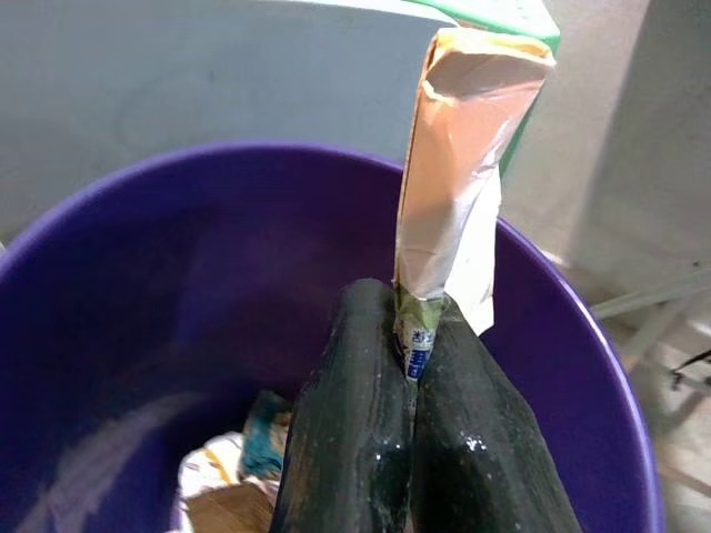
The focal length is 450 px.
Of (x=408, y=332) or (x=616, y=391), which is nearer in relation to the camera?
(x=408, y=332)

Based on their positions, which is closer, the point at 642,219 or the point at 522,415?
the point at 522,415

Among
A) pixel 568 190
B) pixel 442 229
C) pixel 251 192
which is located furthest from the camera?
pixel 568 190

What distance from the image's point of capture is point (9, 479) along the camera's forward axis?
0.546 ft

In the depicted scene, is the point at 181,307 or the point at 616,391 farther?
the point at 181,307

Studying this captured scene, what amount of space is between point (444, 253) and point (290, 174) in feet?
0.745

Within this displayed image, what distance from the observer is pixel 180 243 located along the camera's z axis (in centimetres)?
26.5

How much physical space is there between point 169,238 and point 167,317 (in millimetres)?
62

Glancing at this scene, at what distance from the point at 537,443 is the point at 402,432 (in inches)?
0.75

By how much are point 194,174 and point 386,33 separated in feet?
0.603

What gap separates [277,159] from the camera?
267 mm

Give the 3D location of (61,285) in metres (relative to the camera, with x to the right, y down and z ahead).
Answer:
(-0.133, 0.007, 0.198)

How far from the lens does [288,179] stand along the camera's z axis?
0.277 m

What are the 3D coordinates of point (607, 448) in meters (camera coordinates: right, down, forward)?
(0.118, 0.085, 0.211)

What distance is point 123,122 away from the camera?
0.910 feet

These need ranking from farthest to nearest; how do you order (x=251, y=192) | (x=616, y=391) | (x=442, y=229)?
1. (x=251, y=192)
2. (x=616, y=391)
3. (x=442, y=229)

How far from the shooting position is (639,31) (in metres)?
0.771

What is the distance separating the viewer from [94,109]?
26.5cm

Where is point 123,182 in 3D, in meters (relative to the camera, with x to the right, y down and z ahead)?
(-0.112, -0.042, 0.211)

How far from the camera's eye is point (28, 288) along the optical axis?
0.580ft

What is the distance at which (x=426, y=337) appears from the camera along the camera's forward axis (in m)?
0.066

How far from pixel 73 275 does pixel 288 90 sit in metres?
0.190

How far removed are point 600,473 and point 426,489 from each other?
192 mm
